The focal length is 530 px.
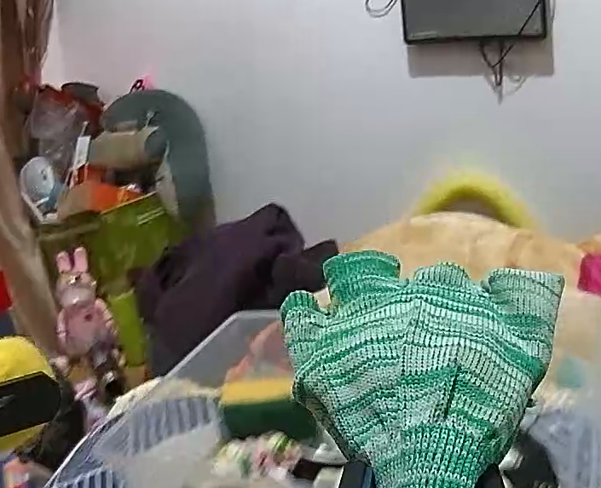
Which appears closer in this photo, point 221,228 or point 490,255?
point 490,255

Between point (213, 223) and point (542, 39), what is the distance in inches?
50.61

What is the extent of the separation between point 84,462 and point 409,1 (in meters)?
1.381

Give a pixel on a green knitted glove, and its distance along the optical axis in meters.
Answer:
(423,369), 0.109 meters

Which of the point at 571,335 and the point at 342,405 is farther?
the point at 571,335

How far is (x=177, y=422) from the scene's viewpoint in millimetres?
322

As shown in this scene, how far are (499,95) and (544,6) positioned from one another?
30.3 cm

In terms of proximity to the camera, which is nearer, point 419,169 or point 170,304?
point 170,304

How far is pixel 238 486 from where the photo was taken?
0.206 m

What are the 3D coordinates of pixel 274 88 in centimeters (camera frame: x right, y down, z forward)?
(-10.3, -51.9, 171.7)

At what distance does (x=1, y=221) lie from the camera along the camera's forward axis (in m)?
1.669

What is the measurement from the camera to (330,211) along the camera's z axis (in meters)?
1.769

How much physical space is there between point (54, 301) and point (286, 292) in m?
1.294

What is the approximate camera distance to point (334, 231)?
1.782 meters

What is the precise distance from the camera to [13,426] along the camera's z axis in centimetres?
16.9

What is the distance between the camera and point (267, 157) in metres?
1.809

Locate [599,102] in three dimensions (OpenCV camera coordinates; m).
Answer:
(0.795, -0.434, 1.267)

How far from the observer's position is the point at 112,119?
6.269 feet

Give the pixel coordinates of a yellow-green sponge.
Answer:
(261,407)

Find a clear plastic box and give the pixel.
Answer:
[227,352]
